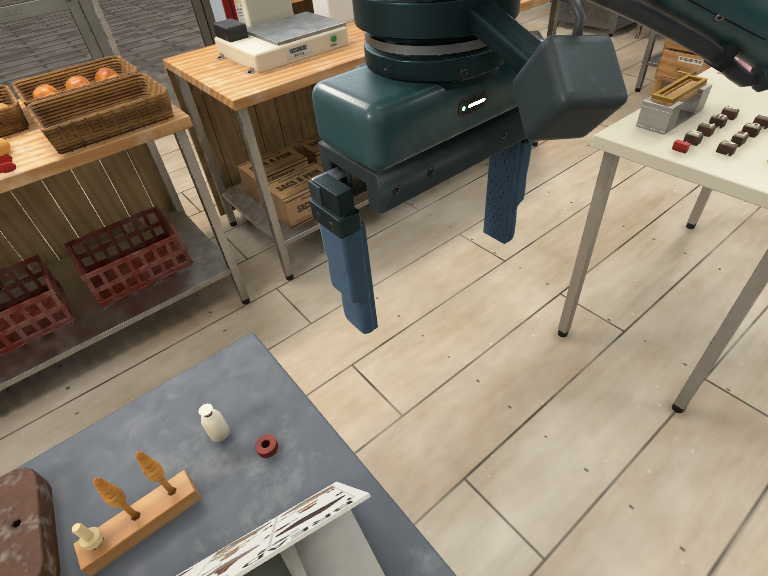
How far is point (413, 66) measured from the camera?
0.188 m

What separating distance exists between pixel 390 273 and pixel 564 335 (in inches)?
32.96

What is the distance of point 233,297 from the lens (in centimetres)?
224.3

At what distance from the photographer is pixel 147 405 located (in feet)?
2.577

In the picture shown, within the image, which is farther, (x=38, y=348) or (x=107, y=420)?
(x=38, y=348)

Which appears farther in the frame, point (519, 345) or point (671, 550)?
point (519, 345)

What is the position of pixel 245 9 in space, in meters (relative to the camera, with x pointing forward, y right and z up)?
(1.998, -0.589, 1.183)

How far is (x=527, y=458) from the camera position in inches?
61.24

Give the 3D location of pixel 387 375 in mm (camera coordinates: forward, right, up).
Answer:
(1843, 14, -343)

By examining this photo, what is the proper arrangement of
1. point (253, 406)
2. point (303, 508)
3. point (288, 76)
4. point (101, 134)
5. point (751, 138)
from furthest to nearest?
point (288, 76), point (101, 134), point (751, 138), point (253, 406), point (303, 508)

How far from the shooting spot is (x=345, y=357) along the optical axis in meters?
1.925

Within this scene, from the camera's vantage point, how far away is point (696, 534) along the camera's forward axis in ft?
4.438

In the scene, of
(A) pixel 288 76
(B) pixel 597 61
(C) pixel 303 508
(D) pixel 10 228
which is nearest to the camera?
(B) pixel 597 61

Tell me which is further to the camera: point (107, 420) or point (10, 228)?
point (10, 228)

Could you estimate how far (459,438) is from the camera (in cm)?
162.6

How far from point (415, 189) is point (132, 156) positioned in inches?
94.20

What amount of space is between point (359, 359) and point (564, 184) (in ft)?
5.476

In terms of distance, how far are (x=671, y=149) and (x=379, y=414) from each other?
1234 millimetres

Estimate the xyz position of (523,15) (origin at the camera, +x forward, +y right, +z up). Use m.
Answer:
(5.307, 1.574, 3.076)

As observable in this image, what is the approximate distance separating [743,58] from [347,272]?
0.203 metres

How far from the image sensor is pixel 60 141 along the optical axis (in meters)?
1.409

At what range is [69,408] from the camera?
1846 millimetres

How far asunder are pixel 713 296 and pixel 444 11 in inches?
90.93
